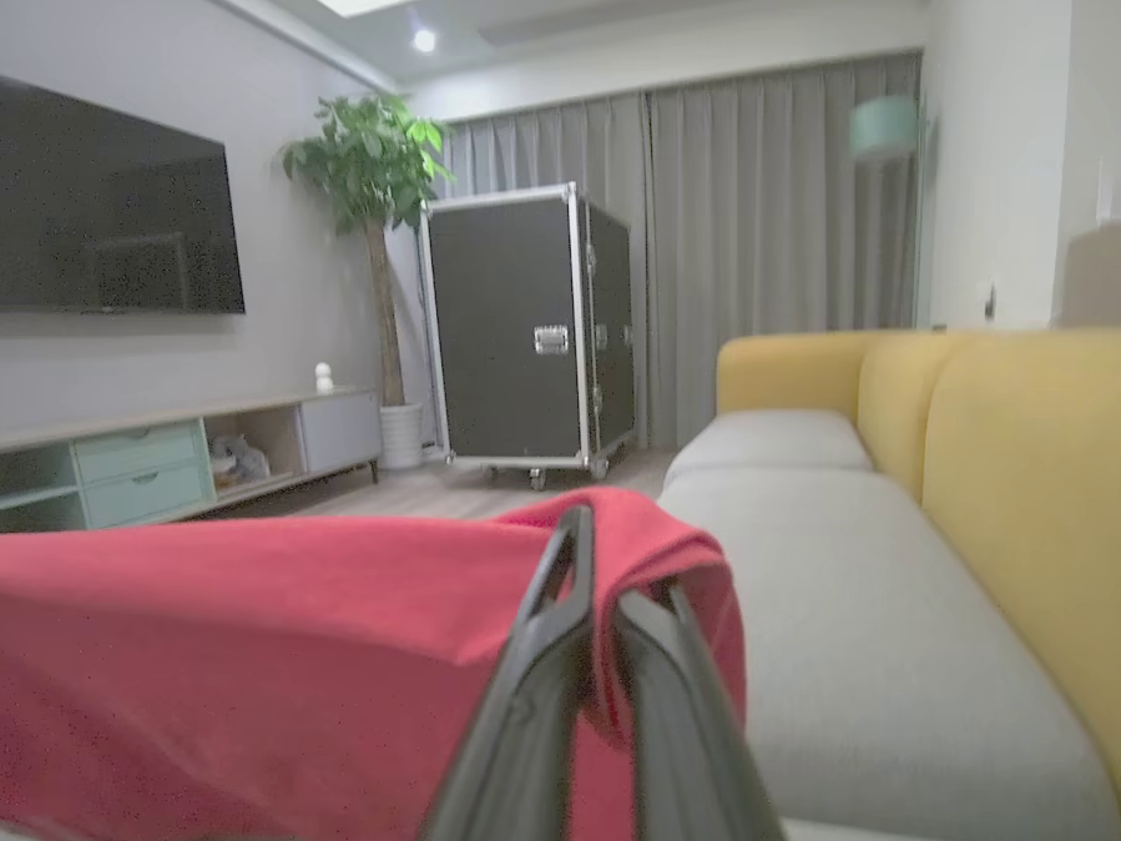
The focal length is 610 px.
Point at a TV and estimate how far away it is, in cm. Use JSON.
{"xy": [43, 189], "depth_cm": 186.5}
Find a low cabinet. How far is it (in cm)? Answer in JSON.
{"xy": [110, 471], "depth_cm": 186.6}
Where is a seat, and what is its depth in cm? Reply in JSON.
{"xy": [873, 650], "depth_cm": 64.0}
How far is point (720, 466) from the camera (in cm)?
167.1
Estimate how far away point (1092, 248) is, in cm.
129.0
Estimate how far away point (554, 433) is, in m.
2.727
